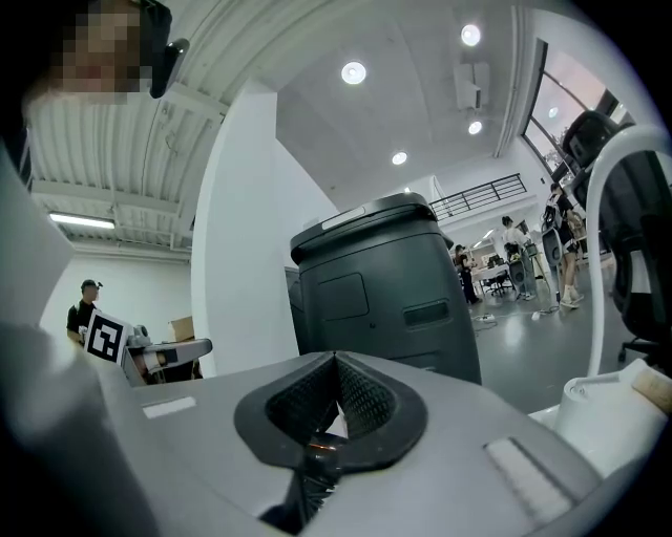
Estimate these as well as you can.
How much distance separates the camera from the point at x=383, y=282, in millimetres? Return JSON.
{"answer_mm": 427}
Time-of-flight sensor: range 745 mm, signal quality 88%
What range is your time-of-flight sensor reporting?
It is reporting a range of 745 mm.
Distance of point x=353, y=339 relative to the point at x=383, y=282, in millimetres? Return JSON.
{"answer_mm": 186}
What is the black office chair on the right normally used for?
It is normally used for sitting on, such as while working at a desk.
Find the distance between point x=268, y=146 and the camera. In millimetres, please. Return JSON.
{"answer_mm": 594}
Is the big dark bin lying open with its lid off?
No, its lid is on.
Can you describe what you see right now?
Through a wide fisheye view, you see your black gripper in front of a large dark plastic bin, in a bright white room with ceiling lights and several people in the background.
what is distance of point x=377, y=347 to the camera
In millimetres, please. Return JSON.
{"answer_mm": 406}
